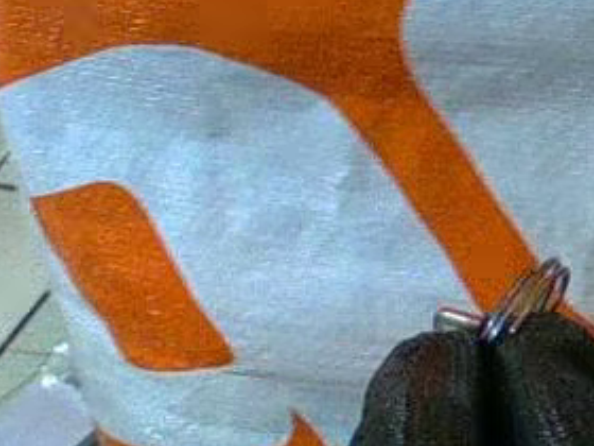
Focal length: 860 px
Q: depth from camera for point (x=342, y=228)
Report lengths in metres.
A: 0.205 metres
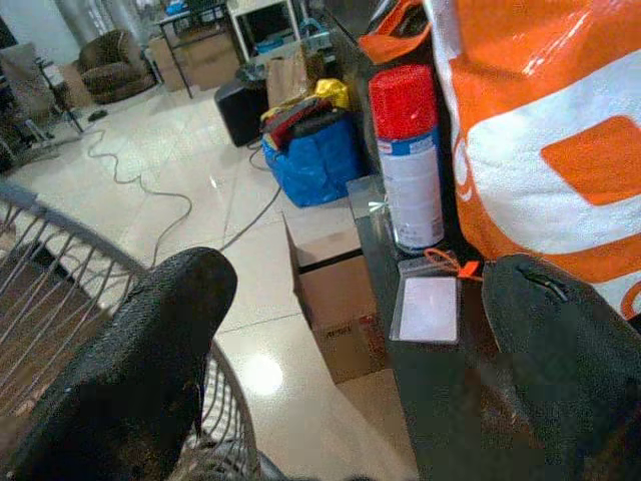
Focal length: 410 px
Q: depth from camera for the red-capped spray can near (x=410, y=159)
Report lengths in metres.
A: 0.397 metres
